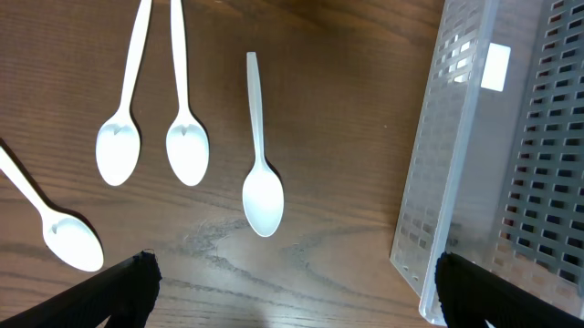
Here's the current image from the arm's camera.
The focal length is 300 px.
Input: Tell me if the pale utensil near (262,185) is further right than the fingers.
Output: No
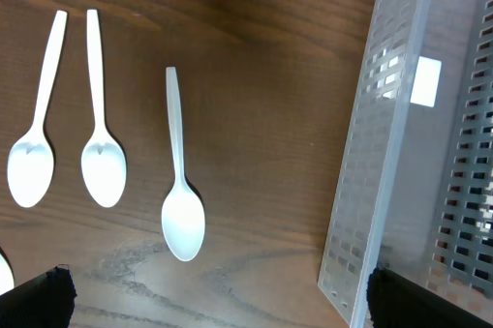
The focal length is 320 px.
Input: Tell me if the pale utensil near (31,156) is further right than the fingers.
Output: No
